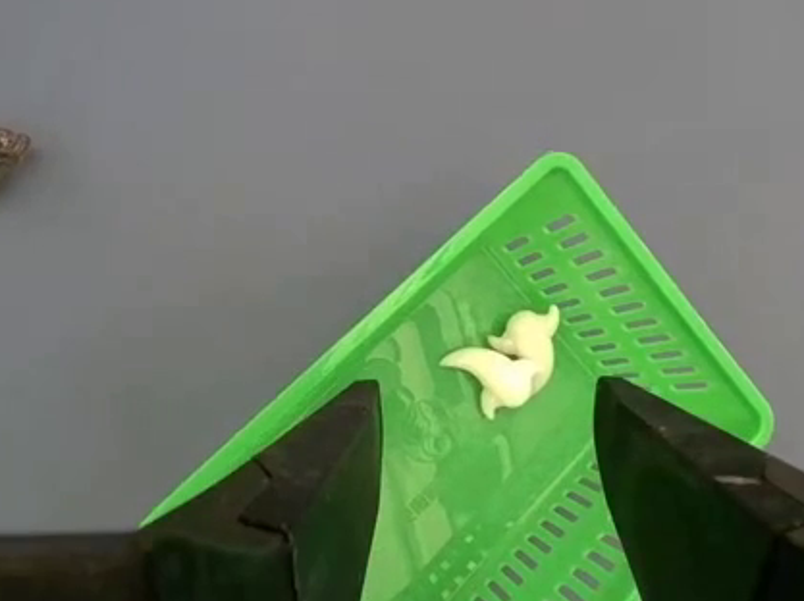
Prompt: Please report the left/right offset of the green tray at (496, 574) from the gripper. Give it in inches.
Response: right by 0.5 in

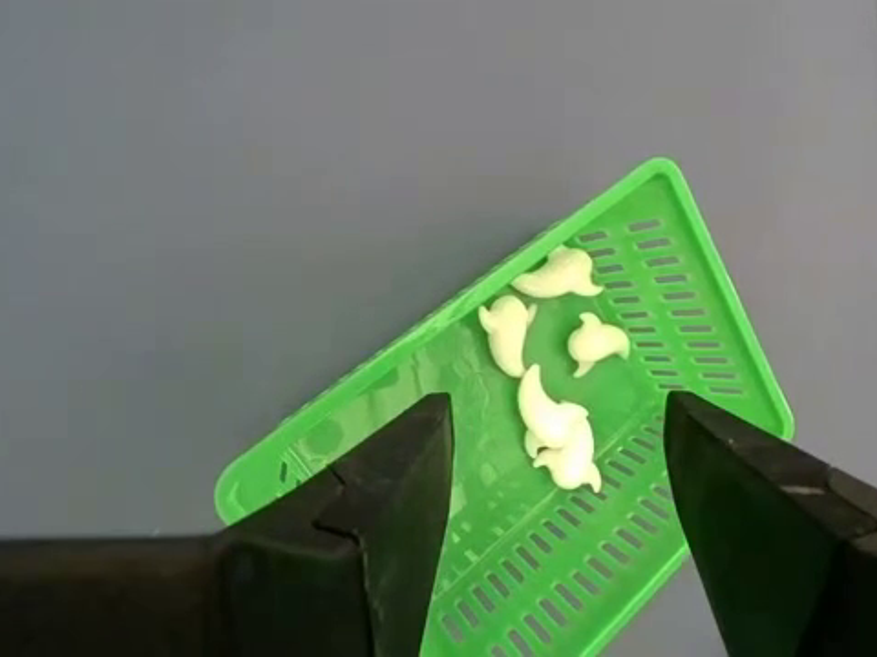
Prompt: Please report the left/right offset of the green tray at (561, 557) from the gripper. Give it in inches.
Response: right by 0.4 in

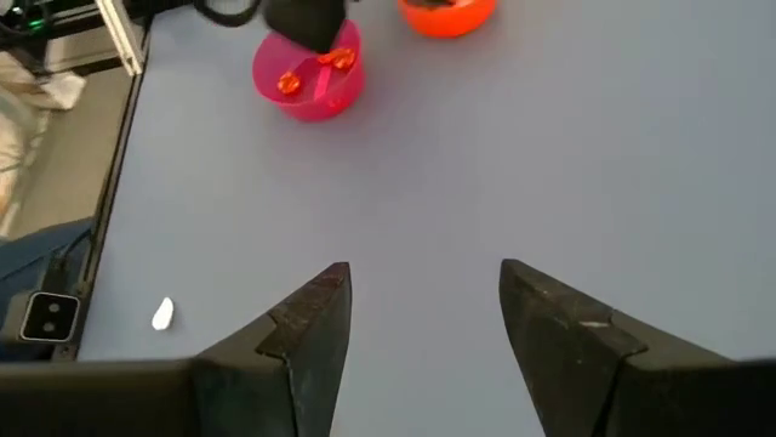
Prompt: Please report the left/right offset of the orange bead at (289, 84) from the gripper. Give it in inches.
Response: left by 4.5 in

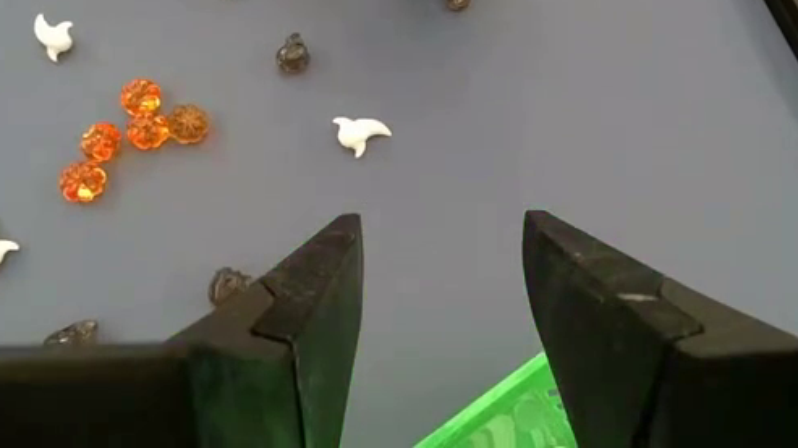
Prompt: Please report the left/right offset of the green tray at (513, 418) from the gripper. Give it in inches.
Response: right by 1.8 in

